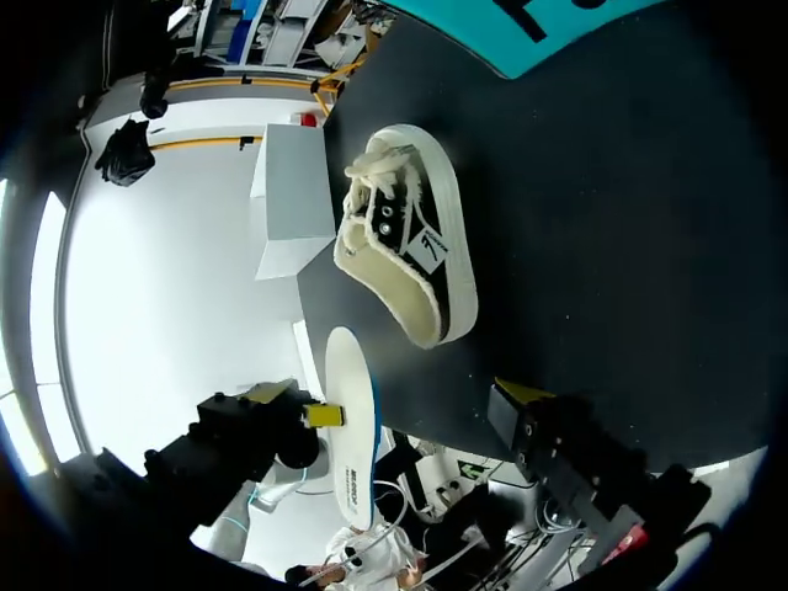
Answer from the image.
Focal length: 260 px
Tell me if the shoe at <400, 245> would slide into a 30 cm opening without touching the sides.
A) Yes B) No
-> A) Yes
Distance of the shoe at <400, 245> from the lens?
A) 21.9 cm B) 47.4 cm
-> A) 21.9 cm
